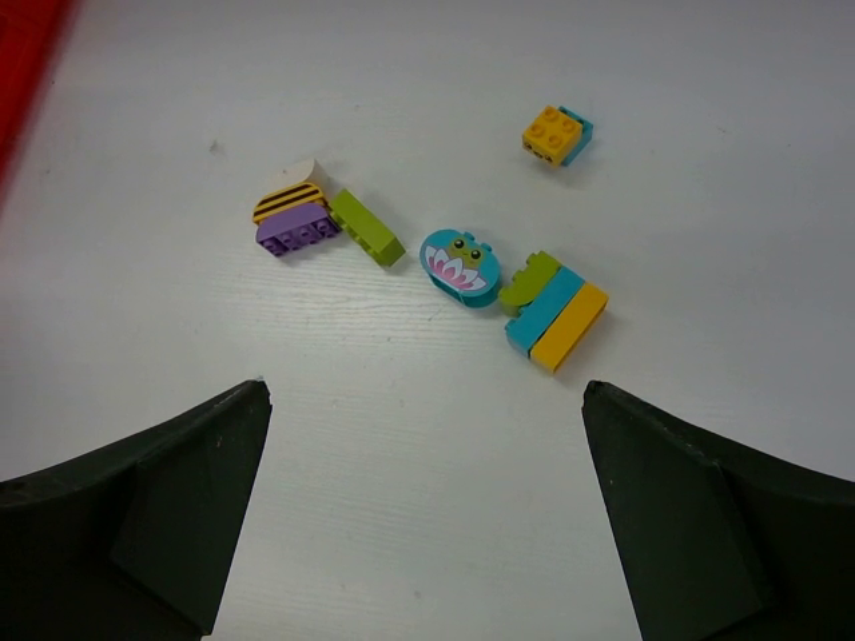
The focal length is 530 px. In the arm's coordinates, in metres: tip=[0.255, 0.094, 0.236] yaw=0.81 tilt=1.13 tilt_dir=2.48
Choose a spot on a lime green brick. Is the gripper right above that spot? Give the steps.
Lime green brick: at (352, 214)
Going straight down, the gripper lands at: (495, 433)
Gap right in the image ≈ -0.102 m
Gap up in the image ≈ 0.167 m
Image right, in the arm's axes = (cos(yaw), sin(yaw)) = (cos(0.81), sin(0.81)) = (0.689, 0.724)
Image up, in the arm's axes = (-sin(yaw), cos(yaw)) = (-0.724, 0.689)
Move = gap right × image right + gap up × image up = -0.102 × (0.689, 0.724) + 0.167 × (-0.724, 0.689) = (-0.191, 0.041) m
Goal = tip + move = (0.255, 0.094) + (-0.191, 0.041) = (0.064, 0.135) m
Distance to move = √((-0.191)² + 0.041²) = 0.195 m
Lined up (within 0.02 m)? 0.195 ≥ 0.02, so no
